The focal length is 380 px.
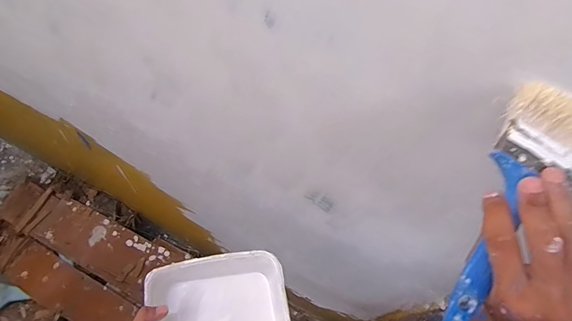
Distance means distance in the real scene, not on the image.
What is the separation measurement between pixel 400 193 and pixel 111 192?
1302 mm

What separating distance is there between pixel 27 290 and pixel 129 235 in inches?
14.97

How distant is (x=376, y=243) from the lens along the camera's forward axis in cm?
66.2

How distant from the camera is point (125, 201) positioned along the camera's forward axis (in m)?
1.43

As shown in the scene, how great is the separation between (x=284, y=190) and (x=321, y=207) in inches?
2.74

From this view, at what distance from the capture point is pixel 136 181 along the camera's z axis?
51.00 inches

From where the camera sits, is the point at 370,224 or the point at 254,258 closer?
the point at 254,258

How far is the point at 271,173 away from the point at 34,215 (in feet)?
3.87

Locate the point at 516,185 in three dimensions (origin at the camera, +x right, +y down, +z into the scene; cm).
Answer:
(17.1, 1.9, 29.8)

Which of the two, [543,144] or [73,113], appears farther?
[73,113]

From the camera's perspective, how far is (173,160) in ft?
2.68

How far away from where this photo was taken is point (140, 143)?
2.664 feet

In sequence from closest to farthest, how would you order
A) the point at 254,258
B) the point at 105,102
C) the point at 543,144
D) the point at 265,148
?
the point at 543,144 < the point at 254,258 < the point at 265,148 < the point at 105,102

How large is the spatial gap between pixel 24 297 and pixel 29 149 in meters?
0.58

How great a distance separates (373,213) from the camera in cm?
58.5

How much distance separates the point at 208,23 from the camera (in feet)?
1.31

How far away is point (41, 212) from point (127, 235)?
1.084 feet

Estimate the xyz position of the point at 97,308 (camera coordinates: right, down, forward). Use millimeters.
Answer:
(-690, 542, 1343)

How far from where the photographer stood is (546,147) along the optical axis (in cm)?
29.9

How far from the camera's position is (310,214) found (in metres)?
0.71

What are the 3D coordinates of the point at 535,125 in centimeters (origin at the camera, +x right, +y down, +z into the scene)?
(18.4, -2.6, 29.7)

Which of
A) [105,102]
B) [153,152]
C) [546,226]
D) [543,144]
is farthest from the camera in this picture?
[153,152]

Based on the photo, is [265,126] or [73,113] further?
[73,113]
